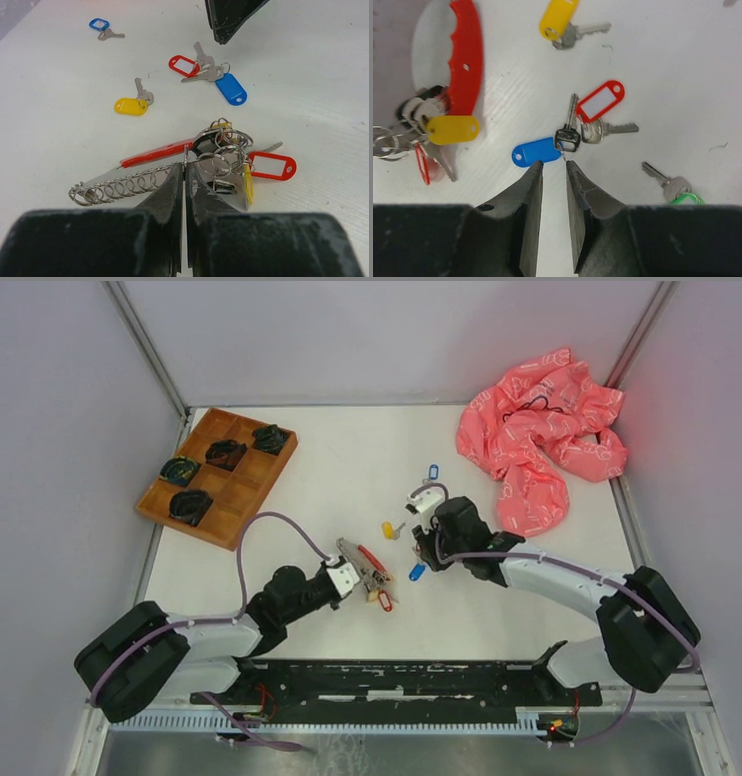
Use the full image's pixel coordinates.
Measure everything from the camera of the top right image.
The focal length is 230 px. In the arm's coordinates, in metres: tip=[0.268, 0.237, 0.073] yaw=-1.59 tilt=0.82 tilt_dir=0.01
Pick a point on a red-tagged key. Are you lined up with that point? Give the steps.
Red-tagged key: at (600, 101)
Spot straight below the gripper: (557, 153)
Gap right in the picture ≈ 0.039 m
Gap up in the picture ≈ 0.047 m
Picture right, in the arm's axes = (cos(yaw), sin(yaw)) = (cos(-1.59), sin(-1.59)) = (-0.019, -1.000)
Picture up, in the arm's axes = (-sin(yaw), cos(yaw)) = (1.000, -0.019)
Move = gap right * picture right + gap up * picture up = 0.039 * (-0.019, -1.000) + 0.047 * (1.000, -0.019) = (0.046, -0.040) m
Target = tip + move = (0.268, 0.237) + (0.046, -0.040) = (0.314, 0.197) m
Distance to move = sqrt(0.046^2 + (-0.040)^2) = 0.061 m
Lined up (within 0.02 m)? 0.061 >= 0.02, so no
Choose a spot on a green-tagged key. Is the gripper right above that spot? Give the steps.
Green-tagged key: at (678, 193)
Spot straight below the gripper: (557, 153)
Gap right in the picture ≈ 0.114 m
Gap up in the picture ≈ -0.038 m
Picture right, in the arm's axes = (cos(yaw), sin(yaw)) = (cos(-1.59), sin(-1.59)) = (-0.019, -1.000)
Picture up, in the arm's axes = (-sin(yaw), cos(yaw)) = (1.000, -0.019)
Move = gap right * picture right + gap up * picture up = 0.114 * (-0.019, -1.000) + (-0.038) * (1.000, -0.019) = (-0.040, -0.113) m
Target = tip + move = (0.268, 0.237) + (-0.040, -0.113) = (0.228, 0.124) m
Distance to move = sqrt((-0.040)^2 + (-0.113)^2) = 0.120 m
Lined up (within 0.02 m)? 0.120 >= 0.02, so no
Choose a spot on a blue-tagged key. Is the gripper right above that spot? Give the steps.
Blue-tagged key: at (537, 151)
Spot straight below the gripper: (557, 153)
Gap right in the picture ≈ -0.018 m
Gap up in the picture ≈ 0.001 m
Picture right, in the arm's axes = (cos(yaw), sin(yaw)) = (cos(-1.59), sin(-1.59)) = (-0.019, -1.000)
Picture up, in the arm's axes = (-sin(yaw), cos(yaw)) = (1.000, -0.019)
Move = gap right * picture right + gap up * picture up = -0.018 * (-0.019, -1.000) + 0.001 * (1.000, -0.019) = (0.001, 0.018) m
Target = tip + move = (0.268, 0.237) + (0.001, 0.018) = (0.269, 0.255) m
Distance to move = sqrt(0.001^2 + 0.018^2) = 0.018 m
Lined up (within 0.02 m)? 0.018 < 0.02, so yes
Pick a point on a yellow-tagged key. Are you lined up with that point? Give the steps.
Yellow-tagged key: at (558, 17)
Spot straight below the gripper: (557, 153)
Gap right in the picture ≈ 0.002 m
Gap up in the picture ≈ 0.118 m
Picture right, in the arm's axes = (cos(yaw), sin(yaw)) = (cos(-1.59), sin(-1.59)) = (-0.019, -1.000)
Picture up, in the arm's axes = (-sin(yaw), cos(yaw)) = (1.000, -0.019)
Move = gap right * picture right + gap up * picture up = 0.002 * (-0.019, -1.000) + 0.118 * (1.000, -0.019) = (0.118, -0.004) m
Target = tip + move = (0.268, 0.237) + (0.118, -0.004) = (0.386, 0.233) m
Distance to move = sqrt(0.118^2 + (-0.004)^2) = 0.118 m
Lined up (within 0.02 m)? 0.118 >= 0.02, so no
